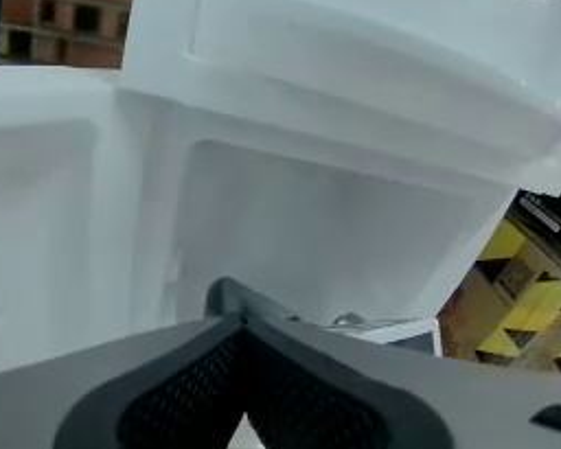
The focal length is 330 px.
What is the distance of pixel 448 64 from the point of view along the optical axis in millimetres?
131

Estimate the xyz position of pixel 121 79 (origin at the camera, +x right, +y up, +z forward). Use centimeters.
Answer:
(-7.5, 6.5, 13.3)

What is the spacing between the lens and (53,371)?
0.228 ft

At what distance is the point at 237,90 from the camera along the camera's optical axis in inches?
5.55

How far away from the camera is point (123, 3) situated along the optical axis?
0.34 metres

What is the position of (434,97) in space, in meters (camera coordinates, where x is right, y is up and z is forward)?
(0.076, 0.058, 0.145)

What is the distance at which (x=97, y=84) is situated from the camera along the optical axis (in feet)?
0.43

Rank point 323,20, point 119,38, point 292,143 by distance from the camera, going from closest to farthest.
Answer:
point 323,20 < point 292,143 < point 119,38

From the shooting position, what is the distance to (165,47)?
12.5 centimetres

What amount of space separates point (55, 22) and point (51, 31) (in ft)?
0.05

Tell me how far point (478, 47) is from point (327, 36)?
3.82 inches

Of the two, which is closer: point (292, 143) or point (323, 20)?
point (323, 20)

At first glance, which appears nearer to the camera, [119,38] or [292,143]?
[292,143]

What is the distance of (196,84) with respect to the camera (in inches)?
5.40

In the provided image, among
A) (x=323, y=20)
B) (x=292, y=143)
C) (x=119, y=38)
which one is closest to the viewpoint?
(x=323, y=20)

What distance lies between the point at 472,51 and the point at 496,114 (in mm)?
38

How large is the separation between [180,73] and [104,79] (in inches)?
1.55

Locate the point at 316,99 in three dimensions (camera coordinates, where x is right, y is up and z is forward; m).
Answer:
(0.018, 0.058, 0.146)

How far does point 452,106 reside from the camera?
0.488 ft

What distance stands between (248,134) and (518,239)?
44.4 centimetres

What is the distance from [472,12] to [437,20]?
0.02 meters

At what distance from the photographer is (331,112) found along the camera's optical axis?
0.15 m
